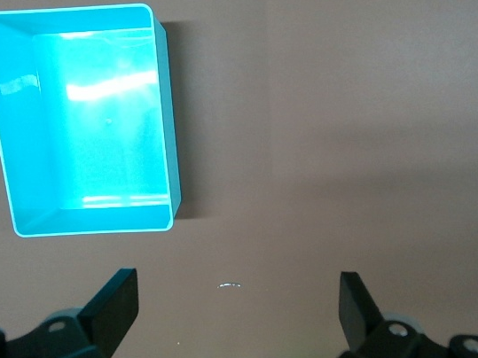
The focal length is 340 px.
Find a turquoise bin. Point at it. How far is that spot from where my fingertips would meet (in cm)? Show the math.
Where the fingertips would meet: pixel (239, 291), depth: about 16.4 cm
Turquoise bin: pixel (79, 87), depth: about 57.4 cm
Forward = object depth - fingertip depth = 57.4 - 16.4 = 41.0 cm
Right of the fingertips: about -29.5 cm
Down from the fingertips: about -18.7 cm
Straight-line distance = sqrt(forward^2 + right^2 + down^2) = sqrt(41.0^2 + (-29.5)^2 + (-18.7)^2) = 53.9 cm
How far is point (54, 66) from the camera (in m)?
0.567
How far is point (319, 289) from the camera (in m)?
0.643
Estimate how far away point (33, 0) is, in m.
0.548
